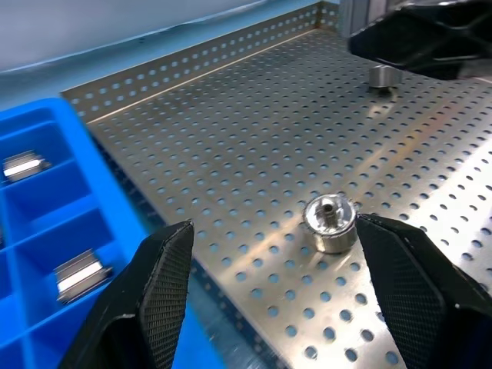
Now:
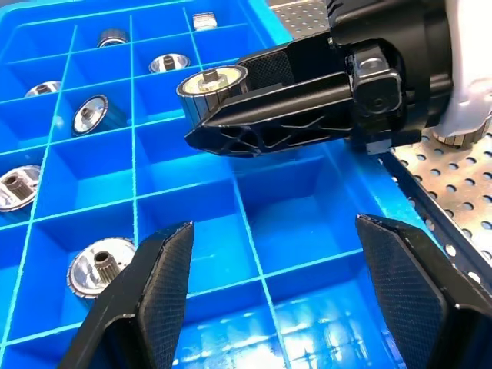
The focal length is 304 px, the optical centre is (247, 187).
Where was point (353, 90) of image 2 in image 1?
out of view
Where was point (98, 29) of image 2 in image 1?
out of view
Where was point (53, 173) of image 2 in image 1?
out of view
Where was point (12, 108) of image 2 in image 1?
out of view
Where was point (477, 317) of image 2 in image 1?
on the gripper
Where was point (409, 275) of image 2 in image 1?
on the gripper
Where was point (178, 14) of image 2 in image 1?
out of view
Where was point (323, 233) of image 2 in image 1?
out of view
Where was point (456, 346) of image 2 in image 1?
on the gripper
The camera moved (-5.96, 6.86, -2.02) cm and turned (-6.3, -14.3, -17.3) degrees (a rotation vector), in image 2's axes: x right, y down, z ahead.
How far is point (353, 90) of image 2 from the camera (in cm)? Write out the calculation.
In image 1: out of view, so can't triangulate
Depth ~ 10.3 cm
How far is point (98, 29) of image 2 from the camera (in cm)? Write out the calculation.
In image 1: out of view, so can't triangulate
Depth ~ 28.6 cm
